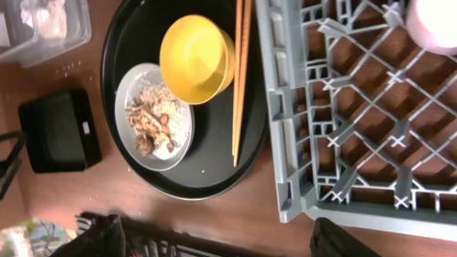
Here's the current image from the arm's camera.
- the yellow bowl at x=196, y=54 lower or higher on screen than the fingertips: higher
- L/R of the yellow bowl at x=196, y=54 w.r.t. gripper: left
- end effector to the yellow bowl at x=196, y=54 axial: 15.1 inches
